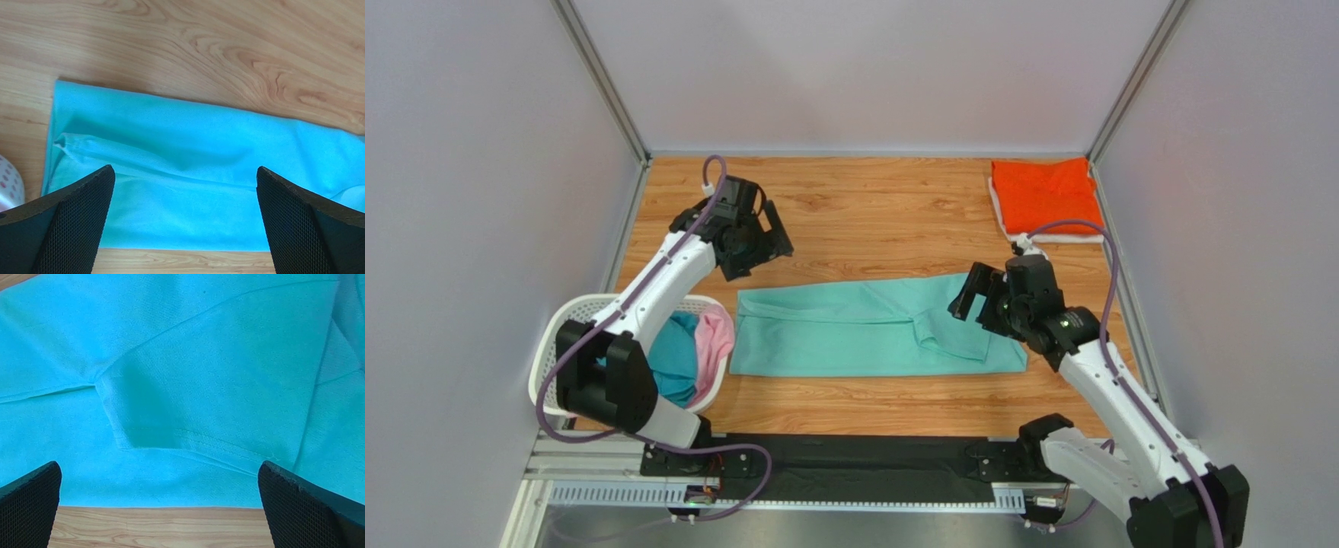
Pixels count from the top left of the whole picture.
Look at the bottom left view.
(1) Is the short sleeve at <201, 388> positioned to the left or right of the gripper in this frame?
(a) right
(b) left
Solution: a
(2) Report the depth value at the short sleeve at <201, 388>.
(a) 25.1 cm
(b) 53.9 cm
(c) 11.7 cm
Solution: a
